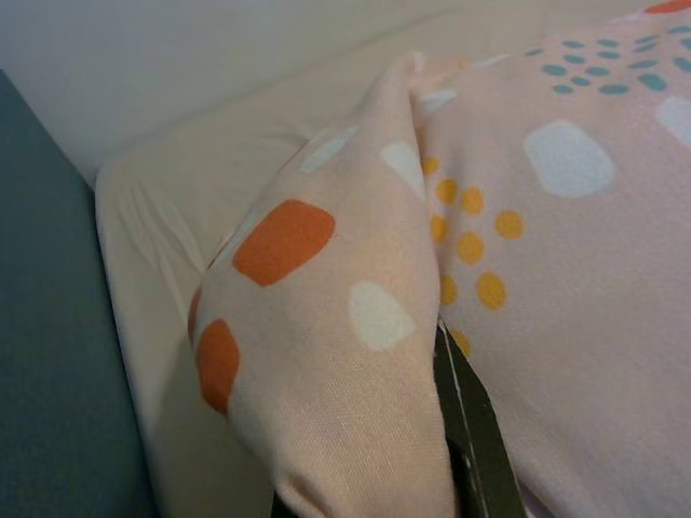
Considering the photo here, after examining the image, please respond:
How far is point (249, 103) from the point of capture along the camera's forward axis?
85.2 centimetres

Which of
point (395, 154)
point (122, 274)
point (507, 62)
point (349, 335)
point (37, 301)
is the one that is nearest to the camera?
point (349, 335)

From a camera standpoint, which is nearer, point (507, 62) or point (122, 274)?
point (507, 62)

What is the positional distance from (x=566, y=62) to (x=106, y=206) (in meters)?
0.696

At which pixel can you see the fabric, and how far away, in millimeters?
(356, 325), 71 millimeters

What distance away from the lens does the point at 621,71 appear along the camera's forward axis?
0.121 m

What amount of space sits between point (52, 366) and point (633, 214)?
42.0 cm

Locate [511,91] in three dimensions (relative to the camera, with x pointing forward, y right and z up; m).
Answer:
(0.124, 0.046, 0.047)

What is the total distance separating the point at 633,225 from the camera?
0.293ft

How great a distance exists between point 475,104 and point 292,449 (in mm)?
101

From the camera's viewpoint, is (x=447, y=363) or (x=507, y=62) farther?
(x=507, y=62)

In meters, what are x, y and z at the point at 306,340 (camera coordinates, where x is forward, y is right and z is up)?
(0.071, -0.007, -0.013)

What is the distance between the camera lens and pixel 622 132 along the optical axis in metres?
0.100

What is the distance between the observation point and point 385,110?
0.112m

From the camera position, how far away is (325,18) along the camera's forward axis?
2.801 feet

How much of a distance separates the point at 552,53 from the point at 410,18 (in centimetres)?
90.3

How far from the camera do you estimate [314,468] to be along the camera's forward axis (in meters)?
0.061

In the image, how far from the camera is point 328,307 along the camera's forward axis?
0.073 m
